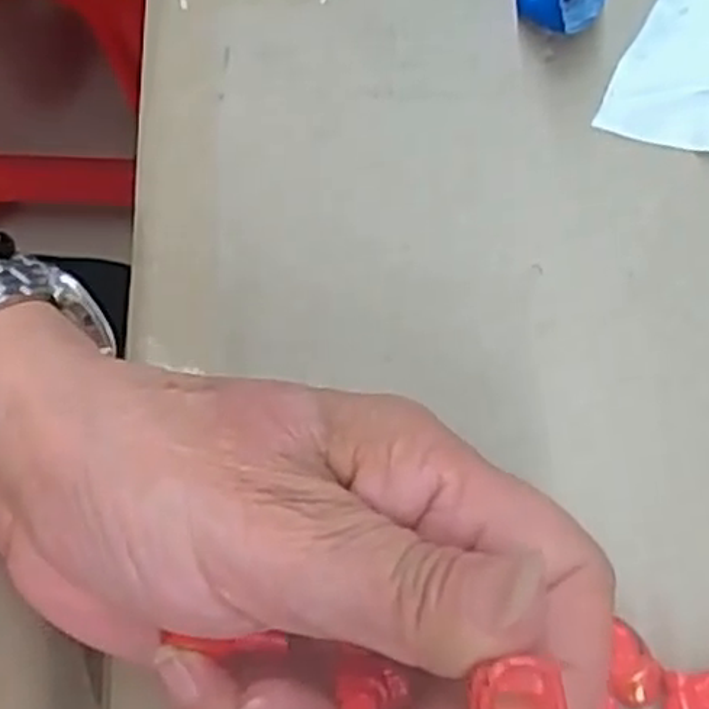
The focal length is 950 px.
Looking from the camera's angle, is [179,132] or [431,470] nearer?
[431,470]

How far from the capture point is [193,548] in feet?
0.567

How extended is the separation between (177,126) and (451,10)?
0.298 feet

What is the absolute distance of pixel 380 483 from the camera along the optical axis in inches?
7.11

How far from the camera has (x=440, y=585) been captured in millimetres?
170

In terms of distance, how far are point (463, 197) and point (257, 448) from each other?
4.61 inches

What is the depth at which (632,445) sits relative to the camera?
0.251m

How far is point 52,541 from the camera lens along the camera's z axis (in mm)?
189

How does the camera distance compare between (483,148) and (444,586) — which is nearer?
(444,586)

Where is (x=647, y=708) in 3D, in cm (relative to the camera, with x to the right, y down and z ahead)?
(6.8, 8.1, 22.8)

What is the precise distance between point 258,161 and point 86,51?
0.905 meters

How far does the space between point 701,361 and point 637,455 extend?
0.104 feet

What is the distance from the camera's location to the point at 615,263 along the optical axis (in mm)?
260

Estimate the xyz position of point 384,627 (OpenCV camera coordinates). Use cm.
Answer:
(0.5, 4.8, 17.2)

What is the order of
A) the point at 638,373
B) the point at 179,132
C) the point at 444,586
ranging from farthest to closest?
the point at 179,132 > the point at 638,373 > the point at 444,586

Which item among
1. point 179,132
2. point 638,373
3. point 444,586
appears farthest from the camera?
point 179,132

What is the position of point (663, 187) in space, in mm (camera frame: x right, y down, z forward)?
(87, -47, 266)

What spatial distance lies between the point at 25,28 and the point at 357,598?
108.6 cm

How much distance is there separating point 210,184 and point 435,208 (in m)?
0.068

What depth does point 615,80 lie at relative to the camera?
274 millimetres

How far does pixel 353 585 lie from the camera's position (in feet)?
0.563

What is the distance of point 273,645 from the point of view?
20.0cm

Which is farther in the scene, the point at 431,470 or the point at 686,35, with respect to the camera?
the point at 686,35
